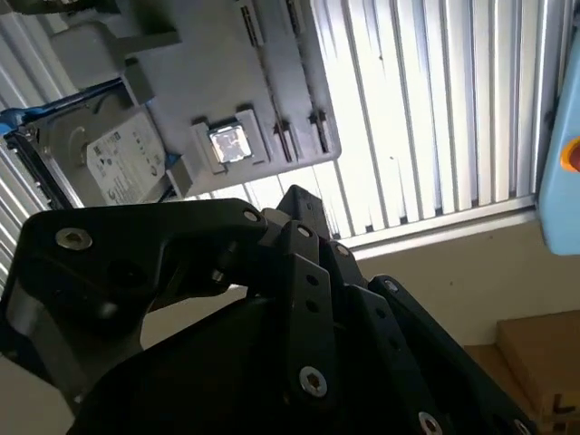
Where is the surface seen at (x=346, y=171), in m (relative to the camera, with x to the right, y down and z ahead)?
(0.061, -0.048, 0.382)

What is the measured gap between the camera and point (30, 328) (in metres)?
0.069

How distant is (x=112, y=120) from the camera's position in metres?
0.283

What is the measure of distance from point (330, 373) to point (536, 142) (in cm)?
39.5

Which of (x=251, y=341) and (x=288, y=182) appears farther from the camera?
(x=288, y=182)

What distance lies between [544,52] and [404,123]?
0.434 ft

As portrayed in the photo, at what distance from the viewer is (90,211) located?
0.262ft

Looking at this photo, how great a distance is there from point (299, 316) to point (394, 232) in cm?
36.1

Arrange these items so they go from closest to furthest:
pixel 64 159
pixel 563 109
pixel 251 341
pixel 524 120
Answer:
pixel 251 341, pixel 64 159, pixel 563 109, pixel 524 120

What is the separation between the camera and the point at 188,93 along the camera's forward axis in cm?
33.5

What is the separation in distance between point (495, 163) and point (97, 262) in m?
0.402

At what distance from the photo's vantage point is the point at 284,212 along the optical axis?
150mm

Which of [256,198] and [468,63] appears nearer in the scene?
[468,63]

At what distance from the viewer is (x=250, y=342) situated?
7.4 centimetres

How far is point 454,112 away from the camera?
1.141ft

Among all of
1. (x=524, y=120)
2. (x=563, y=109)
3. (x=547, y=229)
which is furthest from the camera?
(x=547, y=229)

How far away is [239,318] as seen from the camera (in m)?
0.079

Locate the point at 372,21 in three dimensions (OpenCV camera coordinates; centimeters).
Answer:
(7.3, -17.0, 30.9)

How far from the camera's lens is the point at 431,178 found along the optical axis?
15.17 inches

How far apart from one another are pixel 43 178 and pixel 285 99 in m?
0.207

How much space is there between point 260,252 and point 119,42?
6.91 inches

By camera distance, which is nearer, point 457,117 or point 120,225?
point 120,225

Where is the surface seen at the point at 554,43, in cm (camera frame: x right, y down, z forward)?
(23.5, -15.4, 31.5)
